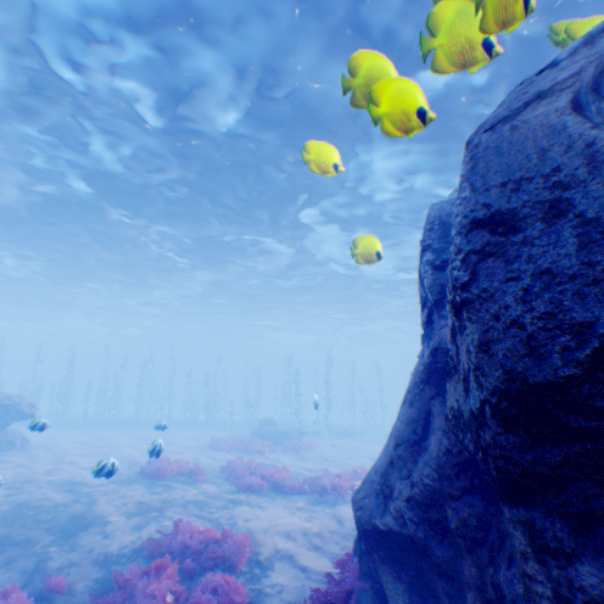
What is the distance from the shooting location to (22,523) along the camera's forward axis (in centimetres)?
946

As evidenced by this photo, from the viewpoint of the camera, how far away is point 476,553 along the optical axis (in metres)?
3.44

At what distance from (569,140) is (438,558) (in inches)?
156

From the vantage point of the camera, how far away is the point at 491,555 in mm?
3306

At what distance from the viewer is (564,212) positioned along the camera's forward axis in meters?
2.78

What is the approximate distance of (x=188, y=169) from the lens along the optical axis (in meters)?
16.7

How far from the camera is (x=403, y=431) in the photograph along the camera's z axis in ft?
17.8

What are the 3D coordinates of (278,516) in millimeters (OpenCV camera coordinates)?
(-705, 6127, 10612)

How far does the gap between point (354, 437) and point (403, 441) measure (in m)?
30.9

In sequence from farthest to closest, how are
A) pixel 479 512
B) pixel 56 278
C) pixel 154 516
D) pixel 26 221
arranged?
pixel 56 278, pixel 26 221, pixel 154 516, pixel 479 512

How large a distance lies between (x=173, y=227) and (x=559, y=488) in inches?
877

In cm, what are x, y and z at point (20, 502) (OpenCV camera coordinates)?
(-853, 605, 1066)

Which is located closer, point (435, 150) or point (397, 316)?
point (435, 150)

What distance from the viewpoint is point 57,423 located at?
3536 centimetres

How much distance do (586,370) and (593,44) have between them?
2585 mm

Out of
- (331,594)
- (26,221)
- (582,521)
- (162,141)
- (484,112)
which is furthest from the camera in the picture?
(26,221)

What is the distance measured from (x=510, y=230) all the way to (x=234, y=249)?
918 inches

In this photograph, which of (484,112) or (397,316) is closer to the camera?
(484,112)

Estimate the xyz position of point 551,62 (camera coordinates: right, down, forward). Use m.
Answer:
(2.02, -1.94, 3.55)

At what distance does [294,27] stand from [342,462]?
1883cm

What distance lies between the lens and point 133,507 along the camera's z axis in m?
10.9

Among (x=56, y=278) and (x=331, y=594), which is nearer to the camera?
(x=331, y=594)

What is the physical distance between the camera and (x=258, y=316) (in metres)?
46.1
